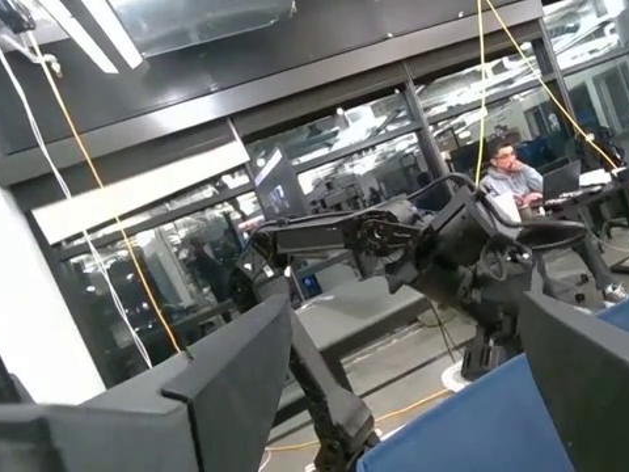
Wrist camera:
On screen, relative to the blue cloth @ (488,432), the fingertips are higher.
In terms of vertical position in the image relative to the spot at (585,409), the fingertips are further up.
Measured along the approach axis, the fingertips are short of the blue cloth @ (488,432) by 19.2 cm.
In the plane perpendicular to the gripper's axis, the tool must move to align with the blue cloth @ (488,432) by 9.0 cm to the right and 23.5 cm down.
